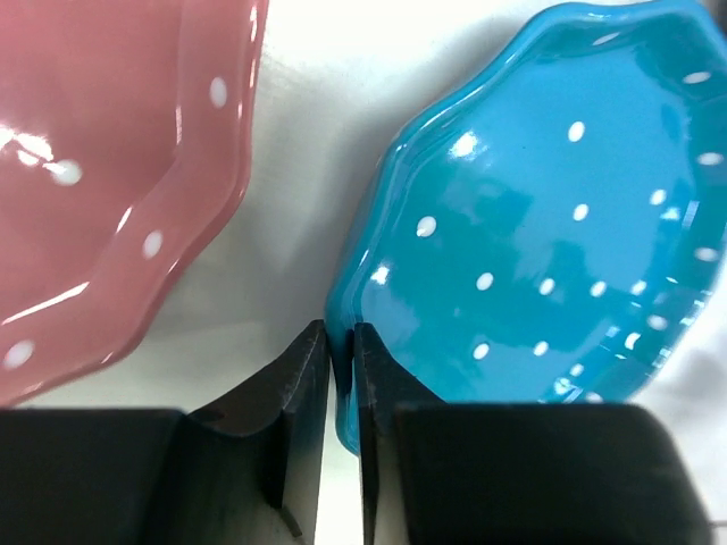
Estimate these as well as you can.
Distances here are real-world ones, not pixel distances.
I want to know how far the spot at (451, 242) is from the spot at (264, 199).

about 2.5 inches

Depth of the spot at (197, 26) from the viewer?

about 3.9 inches

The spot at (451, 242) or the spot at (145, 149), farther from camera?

the spot at (451, 242)

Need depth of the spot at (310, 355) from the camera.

about 4.3 inches

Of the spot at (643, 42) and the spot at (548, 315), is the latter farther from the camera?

yes

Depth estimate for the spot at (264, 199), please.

about 5.2 inches

